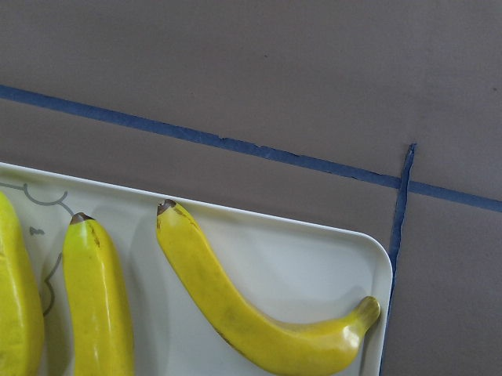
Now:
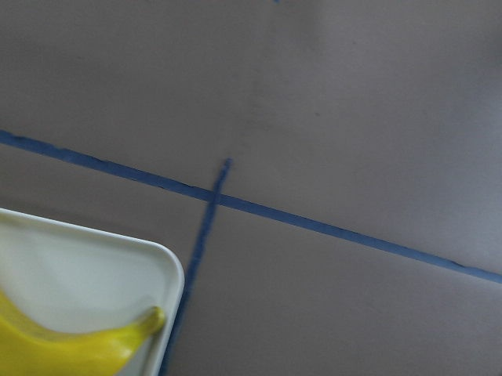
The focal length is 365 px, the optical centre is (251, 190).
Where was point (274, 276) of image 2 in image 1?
[472, 261]
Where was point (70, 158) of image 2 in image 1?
[269, 155]
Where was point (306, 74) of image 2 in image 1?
[478, 50]
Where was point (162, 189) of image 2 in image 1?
[355, 179]
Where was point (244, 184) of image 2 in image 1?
[431, 168]
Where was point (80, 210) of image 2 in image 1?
[283, 205]
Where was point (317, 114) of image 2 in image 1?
[494, 90]
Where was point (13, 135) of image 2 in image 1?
[218, 138]
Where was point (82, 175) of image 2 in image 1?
[282, 170]
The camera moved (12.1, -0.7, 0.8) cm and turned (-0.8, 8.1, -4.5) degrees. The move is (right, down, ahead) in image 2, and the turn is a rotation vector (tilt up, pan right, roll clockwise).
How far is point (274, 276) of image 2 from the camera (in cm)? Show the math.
In image 1: (472, 261)
Lens distortion: small
Corrected for the turn = (472, 261) rotated by (0.8, -8.1, 4.5) degrees = (401, 265)
Disparity in x = 401 − 274 = 127 px
Pixels from centre = 401 − 251 = 150 px
Depth = (focal length × move right − pixels from centre × move ahead) / disparity = (365 × 12.1 − 150 × 0.8) / 127 = (4416.5 − 120) / 127 = 4296.5 / 127 = 33.8 cm
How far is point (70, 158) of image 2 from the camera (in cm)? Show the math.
In image 1: (269, 155)
Lens distortion: small
Corrected for the turn = (269, 155) rotated by (0.8, -8.1, 4.5) degrees = (220, 149)
Disparity in x = 220 − 70 = 150 px
Pixels from centre = 220 − 251 = -31 px
Depth = (focal length × move right − pixels from centre × move ahead) / disparity = (365 × 12.1 − (-31) × 0.8) / 150 = (4416.5 − (-24.8)) / 150 = 4441.3 / 150 = 29.6 cm
